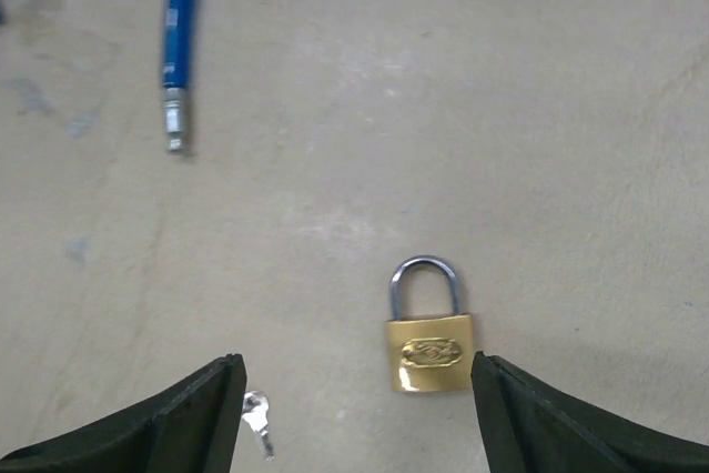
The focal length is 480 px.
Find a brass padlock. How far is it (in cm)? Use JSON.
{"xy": [431, 343], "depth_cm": 20.5}
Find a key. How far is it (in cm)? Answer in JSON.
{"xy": [261, 430], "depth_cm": 23.9}
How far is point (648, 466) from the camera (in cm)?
5.9
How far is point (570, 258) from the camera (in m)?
0.20
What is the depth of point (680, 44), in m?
0.18
